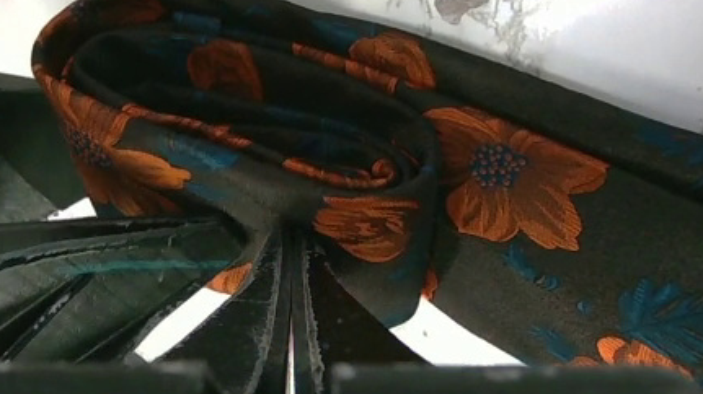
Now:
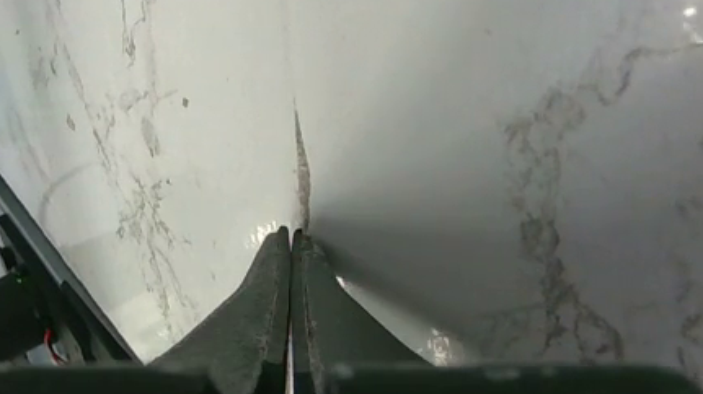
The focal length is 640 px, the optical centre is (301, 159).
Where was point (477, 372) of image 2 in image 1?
on the gripper
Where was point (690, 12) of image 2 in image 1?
out of view
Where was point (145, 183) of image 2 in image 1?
hidden
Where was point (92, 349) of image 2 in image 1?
out of view
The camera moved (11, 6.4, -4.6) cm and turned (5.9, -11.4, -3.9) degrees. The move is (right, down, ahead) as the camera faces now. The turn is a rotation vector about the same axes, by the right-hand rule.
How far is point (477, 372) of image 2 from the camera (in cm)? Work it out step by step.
Match in image 1: it moves with the camera, so can't triangulate
Estimated depth ≈ 3.4 cm
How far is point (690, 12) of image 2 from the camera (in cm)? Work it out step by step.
Match in image 1: out of view, so can't triangulate
Estimated depth ≈ 6.8 cm
